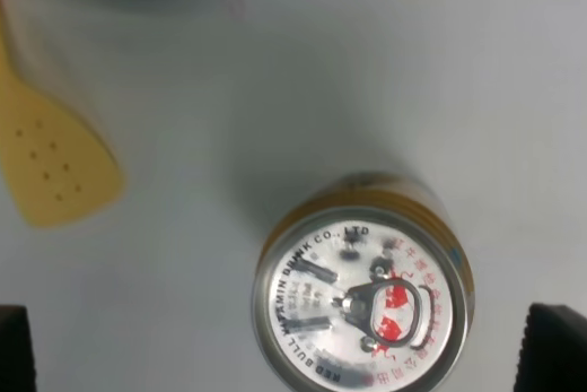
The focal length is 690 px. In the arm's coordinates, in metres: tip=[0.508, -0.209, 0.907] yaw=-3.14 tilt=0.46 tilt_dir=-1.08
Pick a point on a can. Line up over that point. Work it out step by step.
Can: pixel (364, 290)
Spot straight below the gripper: (324, 294)
Offset right in the image: about 0.011 m
Offset up in the image: about 0.001 m
Image right, in the arm's axes = (cos(yaw), sin(yaw)) = (cos(-3.14), sin(-3.14)) = (-1.000, -0.002)
Image up, in the arm's axes = (-sin(yaw), cos(yaw)) = (0.002, -1.000)
Move = offset right * image right + offset up * image up = 0.011 * (-1.000, -0.002) + 0.001 * (0.002, -1.000) = (-0.011, -0.001) m
New position = tip + move = (0.508, -0.209) + (-0.011, -0.001) = (0.497, -0.210) m
Distance to move = sqrt((-0.011)^2 + (-0.001)^2) = 0.011 m
Lined up to begin with (within 0.02 m)? 0.011 < 0.02, so yes
